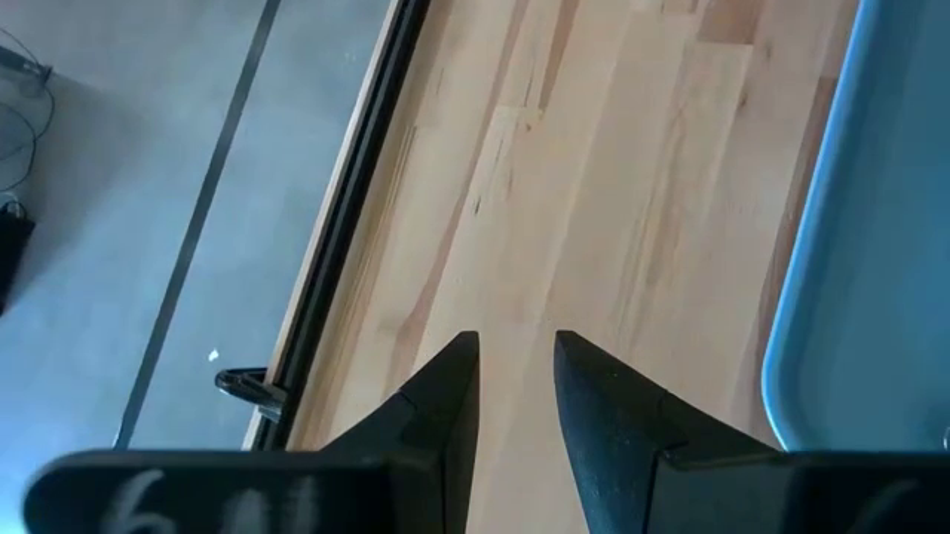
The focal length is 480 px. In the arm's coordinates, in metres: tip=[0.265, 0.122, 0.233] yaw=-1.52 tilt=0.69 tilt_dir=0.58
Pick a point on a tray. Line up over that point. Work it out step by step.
Tray: pixel (855, 371)
Where the gripper would land: (630, 374)
Gap right in the image ≈ 0.130 m
Gap up in the image ≈ 0.000 m
Image right, in the arm's axes = (cos(yaw), sin(yaw)) = (cos(-1.52), sin(-1.52)) = (0.051, -0.999)
Image up, in the arm's axes = (-sin(yaw), cos(yaw)) = (0.999, 0.051)
Move = gap right × image right + gap up × image up = 0.130 × (0.051, -0.999) + 0.000 × (0.999, 0.051) = (0.007, -0.130) m
Goal = tip + move = (0.265, 0.122) + (0.007, -0.130) = (0.272, -0.008) m
Distance to move = √(0.007² + (-0.130)²) = 0.130 m
Lined up before the move (within 0.02 m)? 0.130 ≥ 0.02, so no
